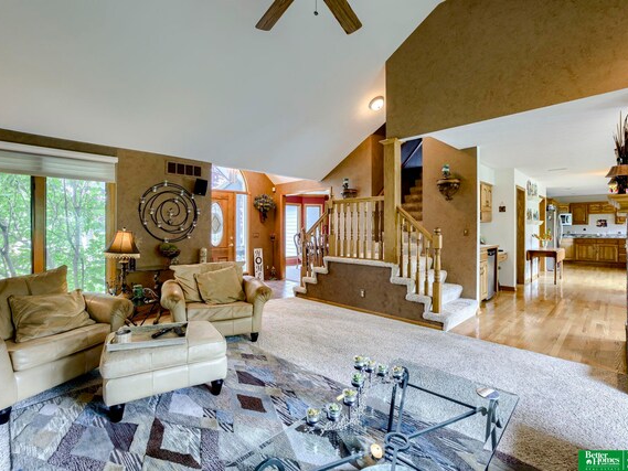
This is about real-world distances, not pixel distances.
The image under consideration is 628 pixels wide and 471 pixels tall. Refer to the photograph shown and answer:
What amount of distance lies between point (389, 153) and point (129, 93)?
137 inches

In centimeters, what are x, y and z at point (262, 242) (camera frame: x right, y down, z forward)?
(-132, 16, 808)

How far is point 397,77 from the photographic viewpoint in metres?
4.68

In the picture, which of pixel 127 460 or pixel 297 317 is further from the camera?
pixel 297 317

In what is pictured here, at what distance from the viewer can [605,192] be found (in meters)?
10.6

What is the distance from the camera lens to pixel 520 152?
17.9 ft

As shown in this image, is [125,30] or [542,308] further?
[542,308]

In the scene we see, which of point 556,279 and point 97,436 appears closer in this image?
point 97,436

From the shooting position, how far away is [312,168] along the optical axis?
268 inches

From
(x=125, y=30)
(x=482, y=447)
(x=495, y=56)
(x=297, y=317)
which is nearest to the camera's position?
(x=482, y=447)

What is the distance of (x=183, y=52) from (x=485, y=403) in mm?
4255

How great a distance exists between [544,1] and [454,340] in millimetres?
3721

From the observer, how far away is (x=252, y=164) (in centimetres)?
596

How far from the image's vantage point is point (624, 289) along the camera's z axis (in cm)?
677

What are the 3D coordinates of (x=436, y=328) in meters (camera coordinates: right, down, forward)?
(1.56, 1.19, 4.19)

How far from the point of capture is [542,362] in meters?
3.23

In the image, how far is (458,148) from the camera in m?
5.17

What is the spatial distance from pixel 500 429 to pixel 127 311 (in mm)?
3020

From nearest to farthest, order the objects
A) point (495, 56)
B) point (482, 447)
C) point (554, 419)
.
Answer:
point (482, 447), point (554, 419), point (495, 56)

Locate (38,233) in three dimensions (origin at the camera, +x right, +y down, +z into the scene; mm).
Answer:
(-3562, -30, 4061)

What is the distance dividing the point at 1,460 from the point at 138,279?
10.9 feet

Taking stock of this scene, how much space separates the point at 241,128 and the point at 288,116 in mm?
777

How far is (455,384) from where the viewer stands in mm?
2149
